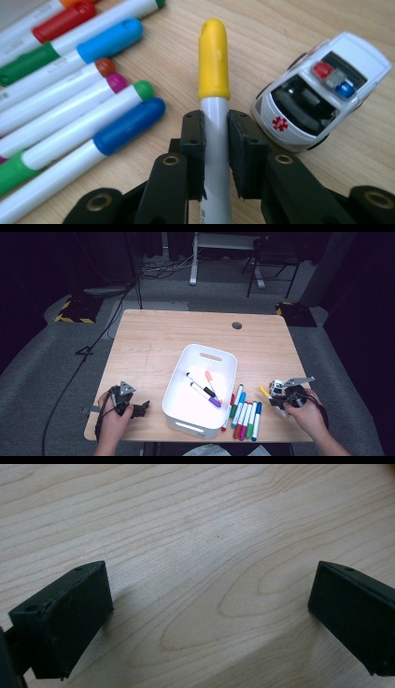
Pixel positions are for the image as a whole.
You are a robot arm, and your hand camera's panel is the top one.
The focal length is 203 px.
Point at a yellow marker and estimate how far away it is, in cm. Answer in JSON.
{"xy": [213, 60], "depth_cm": 10.1}
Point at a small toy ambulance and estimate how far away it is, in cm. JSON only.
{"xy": [321, 93], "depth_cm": 9.4}
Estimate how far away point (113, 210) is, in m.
0.052
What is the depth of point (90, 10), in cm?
15.0
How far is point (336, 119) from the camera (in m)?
0.095
